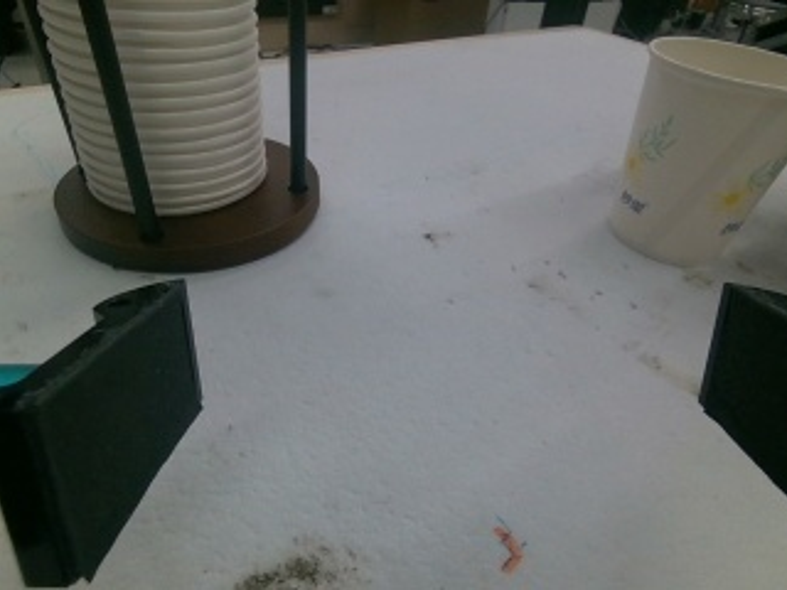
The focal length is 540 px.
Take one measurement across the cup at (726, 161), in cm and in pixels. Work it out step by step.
Actual size: about 9.4 cm
Edges: (703, 261), (753, 48)
Apparent size = sqrt((753 - 703)^2 + (261 - 48)^2) = 219 px
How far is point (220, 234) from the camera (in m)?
0.20
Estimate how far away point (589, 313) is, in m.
0.20
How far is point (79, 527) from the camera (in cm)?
6.2
